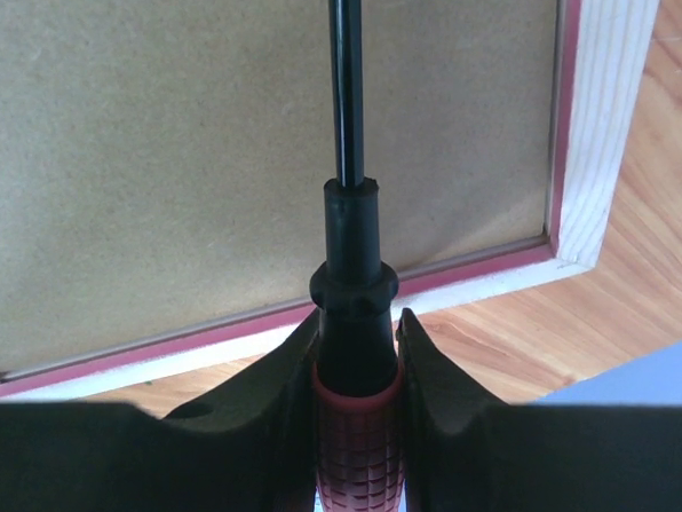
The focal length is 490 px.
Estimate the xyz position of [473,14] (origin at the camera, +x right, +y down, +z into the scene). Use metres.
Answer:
(0.027, -0.048, 0.095)

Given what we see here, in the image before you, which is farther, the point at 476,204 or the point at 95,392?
the point at 95,392

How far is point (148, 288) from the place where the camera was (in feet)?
0.499

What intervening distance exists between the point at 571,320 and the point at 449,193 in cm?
13.1

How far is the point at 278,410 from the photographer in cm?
7.5

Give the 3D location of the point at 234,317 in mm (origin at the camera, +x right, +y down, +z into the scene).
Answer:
(-36, 21, 170)

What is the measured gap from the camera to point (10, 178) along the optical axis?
113mm

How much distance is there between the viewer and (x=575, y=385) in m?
0.312

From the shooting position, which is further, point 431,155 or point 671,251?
point 671,251

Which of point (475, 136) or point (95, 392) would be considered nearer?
point (475, 136)

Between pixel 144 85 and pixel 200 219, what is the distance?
4.1 centimetres

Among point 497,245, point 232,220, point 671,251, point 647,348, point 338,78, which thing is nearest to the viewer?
point 338,78

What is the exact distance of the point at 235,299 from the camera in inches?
6.38

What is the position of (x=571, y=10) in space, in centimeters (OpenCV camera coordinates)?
(4.4, -4.6, 8.9)

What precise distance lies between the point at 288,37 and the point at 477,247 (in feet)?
0.288

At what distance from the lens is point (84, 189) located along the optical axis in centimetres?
11.8

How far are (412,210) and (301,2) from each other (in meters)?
0.064

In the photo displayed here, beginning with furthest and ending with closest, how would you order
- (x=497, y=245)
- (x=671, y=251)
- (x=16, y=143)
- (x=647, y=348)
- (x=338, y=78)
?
1. (x=647, y=348)
2. (x=671, y=251)
3. (x=497, y=245)
4. (x=16, y=143)
5. (x=338, y=78)

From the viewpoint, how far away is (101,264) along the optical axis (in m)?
0.140

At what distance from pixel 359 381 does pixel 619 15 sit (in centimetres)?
8.4

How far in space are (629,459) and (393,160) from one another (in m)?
0.099

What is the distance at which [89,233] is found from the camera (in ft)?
0.427

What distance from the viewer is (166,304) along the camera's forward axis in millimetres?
160
